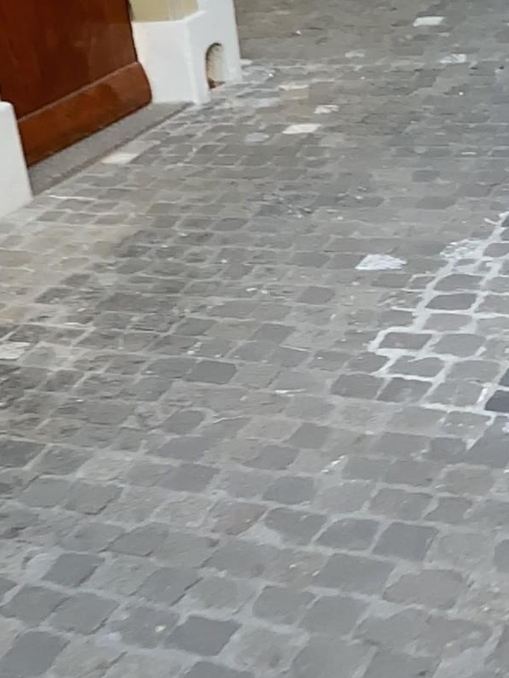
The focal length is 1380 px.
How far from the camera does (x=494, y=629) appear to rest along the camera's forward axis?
6.70 feet

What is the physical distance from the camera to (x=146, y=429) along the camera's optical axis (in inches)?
108

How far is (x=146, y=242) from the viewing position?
3766mm

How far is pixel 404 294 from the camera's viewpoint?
3215 mm

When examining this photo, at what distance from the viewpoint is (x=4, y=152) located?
413cm

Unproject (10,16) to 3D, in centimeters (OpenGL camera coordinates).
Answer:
(-78, 103, -446)

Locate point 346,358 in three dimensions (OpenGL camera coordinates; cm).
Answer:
(19, -4, -294)

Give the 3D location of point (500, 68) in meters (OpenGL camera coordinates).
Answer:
(0.85, 0.93, -4.87)

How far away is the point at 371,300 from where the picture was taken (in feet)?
10.5

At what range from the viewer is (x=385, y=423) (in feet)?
8.71

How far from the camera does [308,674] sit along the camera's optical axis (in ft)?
6.55

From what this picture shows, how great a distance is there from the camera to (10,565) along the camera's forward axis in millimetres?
2361
